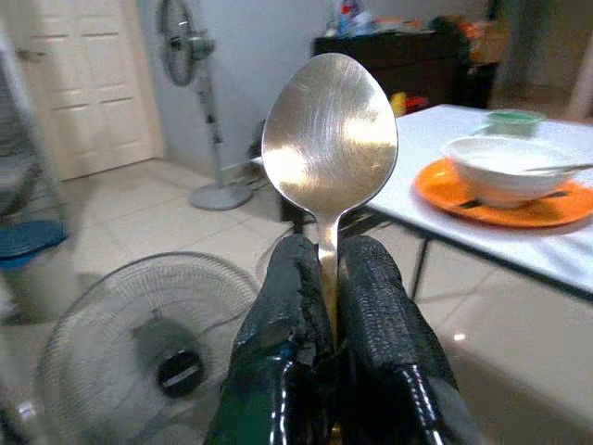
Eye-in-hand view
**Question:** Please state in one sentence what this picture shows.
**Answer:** The picture shows a metal spoon held by a black gripper in a room with a table, dishes and fans.

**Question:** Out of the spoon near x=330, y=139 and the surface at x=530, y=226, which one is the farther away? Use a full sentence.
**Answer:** Of the spoon near x=330, y=139 and the surface at x=530, y=226, the one farther from the camera is the surface at x=530, y=226.

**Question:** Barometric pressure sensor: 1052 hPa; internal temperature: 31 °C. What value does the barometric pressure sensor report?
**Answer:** The barometric pressure sensor reports 1052 hPa.

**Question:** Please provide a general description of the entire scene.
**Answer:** A black gripper holds a metal spoon upright in the centre of an indoor room with a pale tiled floor. On the right, a white table holds a white bowl on an orange plate, with a green vessel behind it. Two fans stand on the left side of the view, and a closed pale door is visible in the background.

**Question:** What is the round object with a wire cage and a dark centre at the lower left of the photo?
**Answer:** It is an electric fan.

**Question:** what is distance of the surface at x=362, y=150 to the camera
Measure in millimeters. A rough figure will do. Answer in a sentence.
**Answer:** The camera's distance to the surface at x=362, y=150 comes out to 113 millimetres.

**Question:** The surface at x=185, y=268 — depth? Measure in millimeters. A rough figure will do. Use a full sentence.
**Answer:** Along the camera's viewing axis, the surface at x=185, y=268 is 747 millimetres out.

